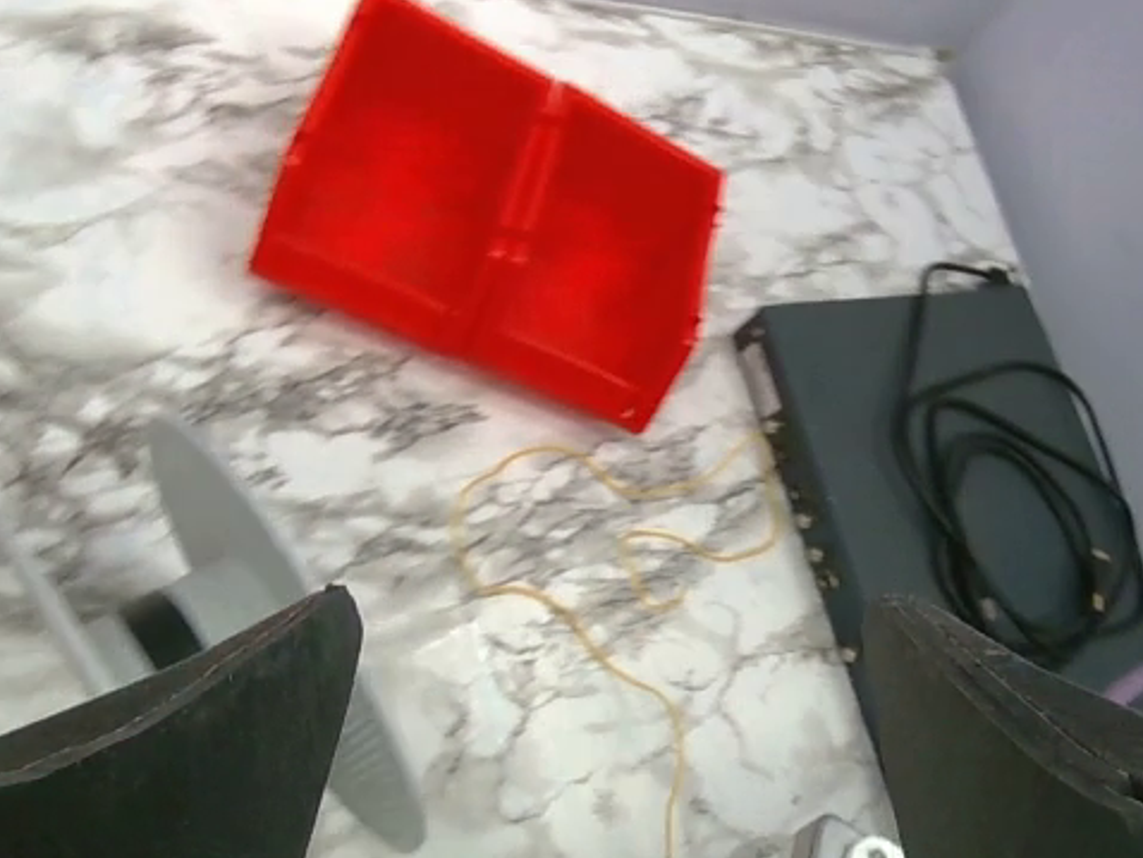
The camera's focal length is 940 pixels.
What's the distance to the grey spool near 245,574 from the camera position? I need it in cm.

About 34.9 centimetres.

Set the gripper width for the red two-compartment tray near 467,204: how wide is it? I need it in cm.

Best guess: 23.7 centimetres.

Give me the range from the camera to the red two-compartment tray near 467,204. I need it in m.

Somewhere near 0.600 metres.

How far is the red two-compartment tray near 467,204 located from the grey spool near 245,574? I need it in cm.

~33.4 centimetres

